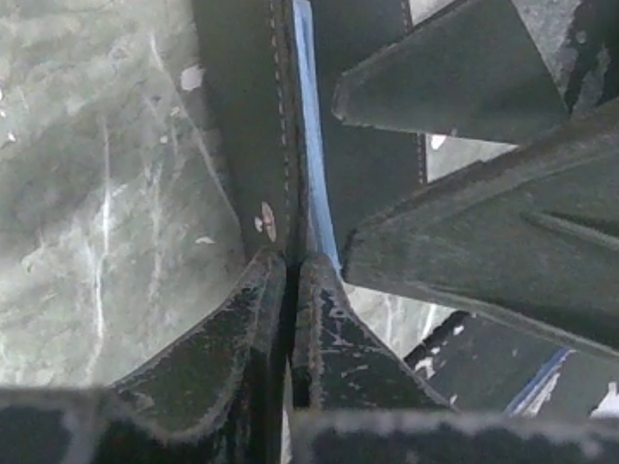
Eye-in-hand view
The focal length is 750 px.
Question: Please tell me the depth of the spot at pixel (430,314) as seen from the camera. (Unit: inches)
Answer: 11 in.

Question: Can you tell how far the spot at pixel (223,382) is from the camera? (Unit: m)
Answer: 0.08 m.

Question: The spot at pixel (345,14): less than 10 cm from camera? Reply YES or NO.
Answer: NO.

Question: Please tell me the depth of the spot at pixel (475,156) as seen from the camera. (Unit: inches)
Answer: 11 in.

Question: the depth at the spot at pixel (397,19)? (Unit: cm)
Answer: 24 cm.

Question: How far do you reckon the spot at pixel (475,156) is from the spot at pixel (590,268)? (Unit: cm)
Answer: 16 cm.

